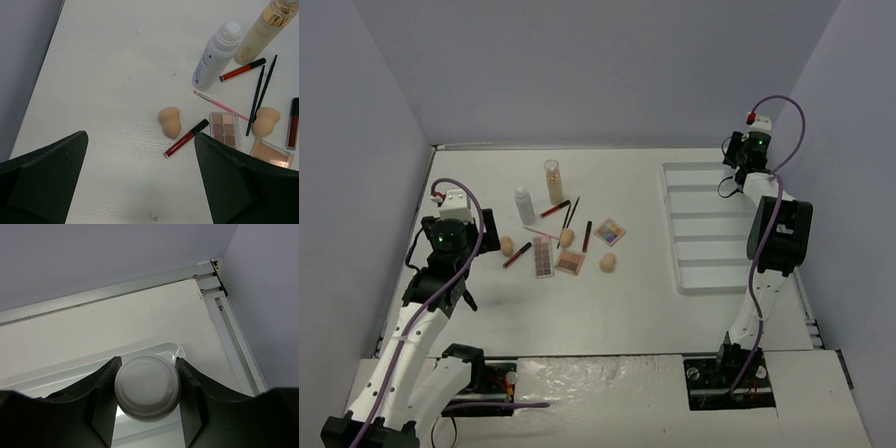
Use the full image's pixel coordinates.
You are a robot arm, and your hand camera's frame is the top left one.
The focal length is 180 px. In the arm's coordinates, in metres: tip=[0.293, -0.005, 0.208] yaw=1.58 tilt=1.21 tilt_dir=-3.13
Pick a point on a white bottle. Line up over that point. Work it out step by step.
White bottle: at (216, 57)
Spot straight below the gripper: (145, 158)
Error right in the image ≈ 0.103 m
Error up in the image ≈ 0.131 m
Image right, in the arm's axes = (cos(yaw), sin(yaw)) = (cos(1.58), sin(1.58)) = (-0.009, 1.000)
Image up, in the arm's axes = (-sin(yaw), cos(yaw)) = (-1.000, -0.009)
Move = error right × image right + error up × image up = 0.103 × (-0.009, 1.000) + 0.131 × (-1.000, -0.009) = (-0.132, 0.102) m
New position = tip + move = (0.293, -0.005) + (-0.132, 0.102) = (0.161, 0.097) m
Distance to move = √((-0.132)² + 0.102²) = 0.167 m
Lined up before the move (within 0.02 m)? 0.167 ≥ 0.02, so no
